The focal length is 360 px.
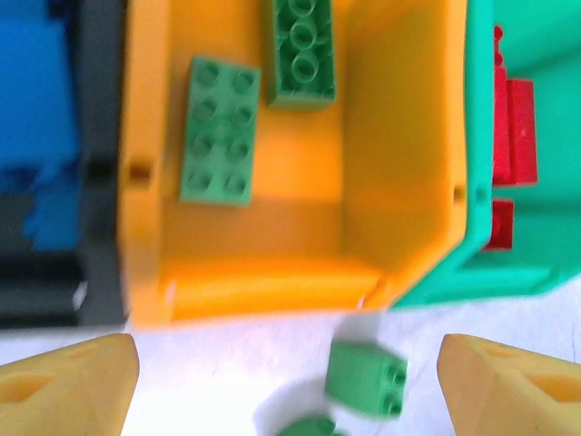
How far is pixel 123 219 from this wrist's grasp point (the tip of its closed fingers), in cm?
5.6

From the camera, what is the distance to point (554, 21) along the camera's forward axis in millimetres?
200

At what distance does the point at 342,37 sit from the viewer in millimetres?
198

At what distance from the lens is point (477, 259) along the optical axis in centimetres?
20.0

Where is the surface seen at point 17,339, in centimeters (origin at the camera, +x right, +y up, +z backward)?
(-11.5, -5.2, -15.1)

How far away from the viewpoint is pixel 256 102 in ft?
0.536

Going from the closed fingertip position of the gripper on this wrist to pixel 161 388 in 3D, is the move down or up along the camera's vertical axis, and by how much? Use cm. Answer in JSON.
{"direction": "down", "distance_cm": 4.7}

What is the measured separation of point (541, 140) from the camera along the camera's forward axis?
216 mm

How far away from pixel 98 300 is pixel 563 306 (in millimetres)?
327

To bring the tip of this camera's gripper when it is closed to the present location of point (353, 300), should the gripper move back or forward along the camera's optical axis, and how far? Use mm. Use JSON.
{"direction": "forward", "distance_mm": 73}

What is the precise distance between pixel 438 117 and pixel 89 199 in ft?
0.408

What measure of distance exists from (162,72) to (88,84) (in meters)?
0.019

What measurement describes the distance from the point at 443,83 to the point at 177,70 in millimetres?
118

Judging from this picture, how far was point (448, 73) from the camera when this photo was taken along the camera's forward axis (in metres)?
0.134

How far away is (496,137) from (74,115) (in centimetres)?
20.9

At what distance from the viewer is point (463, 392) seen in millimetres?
81

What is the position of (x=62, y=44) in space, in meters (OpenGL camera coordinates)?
(-0.062, 0.048, -0.098)

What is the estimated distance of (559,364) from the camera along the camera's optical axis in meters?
0.071

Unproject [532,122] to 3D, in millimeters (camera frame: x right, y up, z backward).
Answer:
(150, 59, -213)

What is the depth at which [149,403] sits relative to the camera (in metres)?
0.171

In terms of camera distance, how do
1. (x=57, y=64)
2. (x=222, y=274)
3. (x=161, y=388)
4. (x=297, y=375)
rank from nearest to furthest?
(x=57, y=64)
(x=222, y=274)
(x=161, y=388)
(x=297, y=375)

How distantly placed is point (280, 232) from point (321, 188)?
0.035 m

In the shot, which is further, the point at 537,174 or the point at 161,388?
the point at 537,174

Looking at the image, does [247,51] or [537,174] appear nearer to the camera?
[247,51]

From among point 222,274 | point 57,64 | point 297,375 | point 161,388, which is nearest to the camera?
point 57,64

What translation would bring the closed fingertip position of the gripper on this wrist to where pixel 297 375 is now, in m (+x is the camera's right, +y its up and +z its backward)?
(0.006, -0.052, -0.105)

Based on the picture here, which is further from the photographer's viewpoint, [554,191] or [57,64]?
[554,191]
